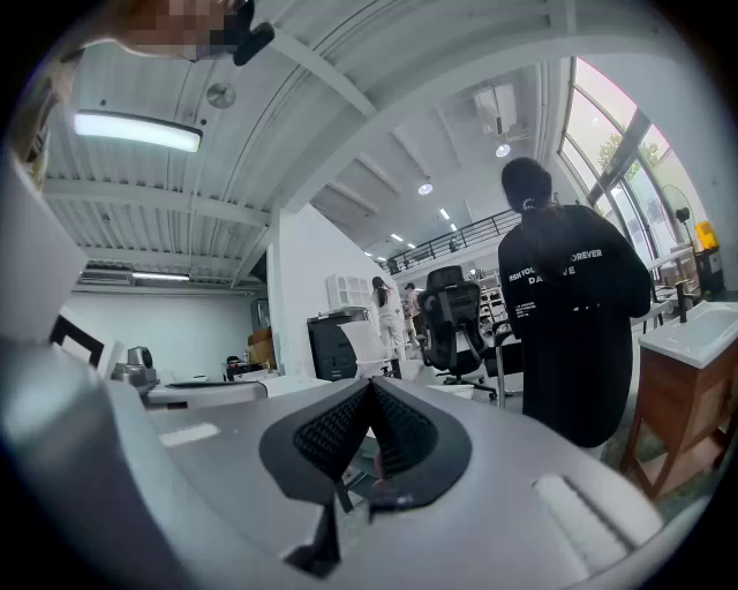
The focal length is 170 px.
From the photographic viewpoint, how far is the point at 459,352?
1.18 metres

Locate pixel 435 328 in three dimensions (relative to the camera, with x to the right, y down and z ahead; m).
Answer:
(0.506, 0.304, 1.319)

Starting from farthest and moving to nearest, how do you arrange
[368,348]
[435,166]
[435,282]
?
[435,166] > [368,348] > [435,282]

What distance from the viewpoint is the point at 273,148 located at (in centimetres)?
128.4

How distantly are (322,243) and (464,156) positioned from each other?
16.370 ft

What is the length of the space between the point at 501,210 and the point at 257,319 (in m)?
7.31

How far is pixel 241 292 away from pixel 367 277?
3.36 meters

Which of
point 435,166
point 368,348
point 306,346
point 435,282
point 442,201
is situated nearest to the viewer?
point 435,282

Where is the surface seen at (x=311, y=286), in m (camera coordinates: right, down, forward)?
(-1.056, -0.083, 2.949)

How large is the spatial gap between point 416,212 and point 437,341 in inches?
229.85

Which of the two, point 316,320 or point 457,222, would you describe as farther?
point 457,222

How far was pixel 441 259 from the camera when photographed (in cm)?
572.6

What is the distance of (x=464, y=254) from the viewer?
5.24 metres

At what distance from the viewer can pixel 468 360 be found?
115.9cm

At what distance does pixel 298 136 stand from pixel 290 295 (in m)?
1.60

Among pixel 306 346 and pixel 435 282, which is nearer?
pixel 435 282

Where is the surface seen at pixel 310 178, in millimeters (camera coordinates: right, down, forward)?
(-609, -1128, 1494)

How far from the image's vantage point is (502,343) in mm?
784

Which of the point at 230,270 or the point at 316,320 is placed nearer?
the point at 316,320

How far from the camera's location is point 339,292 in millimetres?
3236

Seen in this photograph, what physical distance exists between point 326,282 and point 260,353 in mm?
1723

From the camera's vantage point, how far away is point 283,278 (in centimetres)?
168.0

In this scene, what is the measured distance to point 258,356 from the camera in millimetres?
2279
